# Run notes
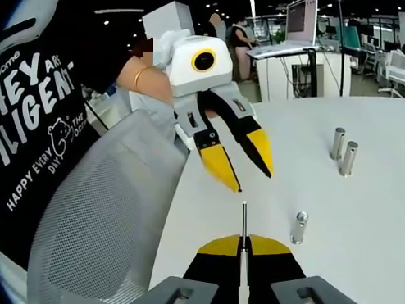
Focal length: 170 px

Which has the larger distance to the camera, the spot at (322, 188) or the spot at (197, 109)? The spot at (322, 188)
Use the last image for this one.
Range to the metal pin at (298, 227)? 15.4 cm
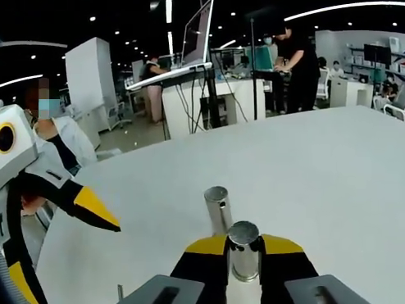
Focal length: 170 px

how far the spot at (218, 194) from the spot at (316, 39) 658.7 cm
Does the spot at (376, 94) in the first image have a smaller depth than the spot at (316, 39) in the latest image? Yes
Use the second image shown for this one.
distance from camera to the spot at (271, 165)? 26.8 cm
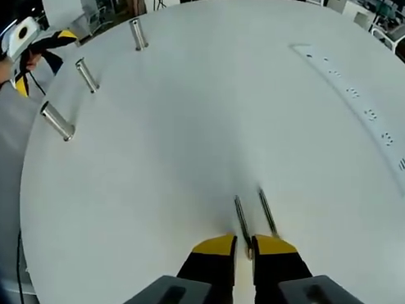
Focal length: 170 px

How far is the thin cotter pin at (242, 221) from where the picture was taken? 12.3 cm
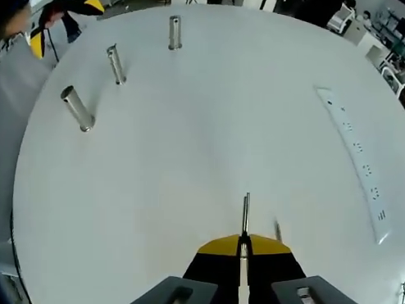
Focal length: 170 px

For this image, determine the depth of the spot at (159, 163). 18.0 cm
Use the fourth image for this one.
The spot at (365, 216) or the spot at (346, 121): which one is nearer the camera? The spot at (365, 216)
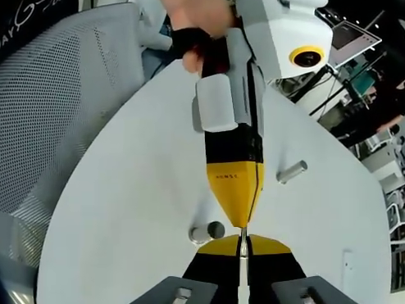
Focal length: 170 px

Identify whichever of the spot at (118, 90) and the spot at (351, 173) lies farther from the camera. The spot at (351, 173)
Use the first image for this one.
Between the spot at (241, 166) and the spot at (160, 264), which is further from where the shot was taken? The spot at (241, 166)
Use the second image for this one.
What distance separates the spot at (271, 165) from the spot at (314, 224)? 13.2 cm
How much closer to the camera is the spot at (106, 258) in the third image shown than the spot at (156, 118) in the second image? 342.2 cm
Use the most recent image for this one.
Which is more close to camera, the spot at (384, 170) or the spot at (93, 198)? The spot at (93, 198)
